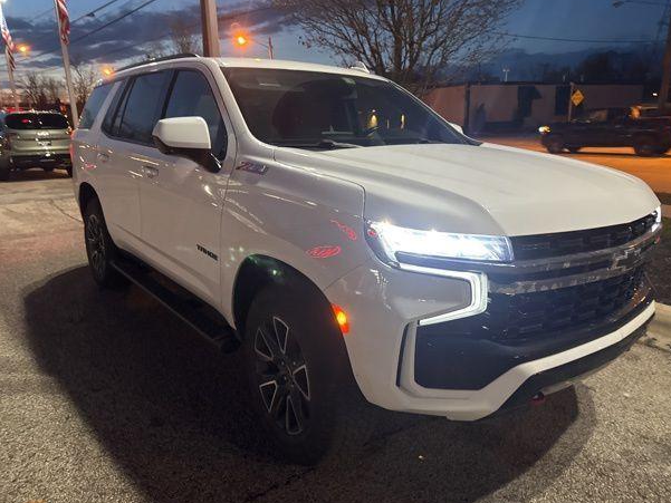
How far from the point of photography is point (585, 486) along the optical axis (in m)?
2.46

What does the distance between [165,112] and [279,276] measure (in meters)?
1.91

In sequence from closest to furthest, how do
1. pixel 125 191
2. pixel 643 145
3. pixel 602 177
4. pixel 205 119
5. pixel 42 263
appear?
pixel 602 177
pixel 205 119
pixel 125 191
pixel 42 263
pixel 643 145

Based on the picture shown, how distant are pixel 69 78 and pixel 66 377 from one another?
19.2m

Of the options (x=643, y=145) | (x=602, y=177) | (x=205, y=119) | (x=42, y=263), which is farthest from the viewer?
(x=643, y=145)

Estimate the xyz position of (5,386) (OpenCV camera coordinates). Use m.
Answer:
(-2.04, 0.83, 3.38)

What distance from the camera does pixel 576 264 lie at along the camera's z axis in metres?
2.15

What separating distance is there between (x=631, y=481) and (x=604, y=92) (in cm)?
5958

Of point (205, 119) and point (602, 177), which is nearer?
point (602, 177)

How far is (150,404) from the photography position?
10.4ft

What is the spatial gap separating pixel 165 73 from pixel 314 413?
2703 mm

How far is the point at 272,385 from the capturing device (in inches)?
106

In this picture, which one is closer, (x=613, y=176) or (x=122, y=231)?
(x=613, y=176)

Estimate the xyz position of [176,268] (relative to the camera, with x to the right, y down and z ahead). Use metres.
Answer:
(-1.01, 0.11, 3.48)

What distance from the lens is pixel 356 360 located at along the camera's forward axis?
82.8 inches

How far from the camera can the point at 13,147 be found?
13.7 m

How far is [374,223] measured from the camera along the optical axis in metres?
2.05

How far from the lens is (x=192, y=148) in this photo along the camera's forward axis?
2.88 meters

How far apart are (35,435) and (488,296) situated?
2.42 m

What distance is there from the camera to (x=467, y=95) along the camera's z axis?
45124mm

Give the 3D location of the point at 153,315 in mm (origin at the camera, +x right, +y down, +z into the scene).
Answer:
(-1528, 534, 4595)

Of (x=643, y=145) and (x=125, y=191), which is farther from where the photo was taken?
(x=643, y=145)

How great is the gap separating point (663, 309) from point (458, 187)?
9.59ft
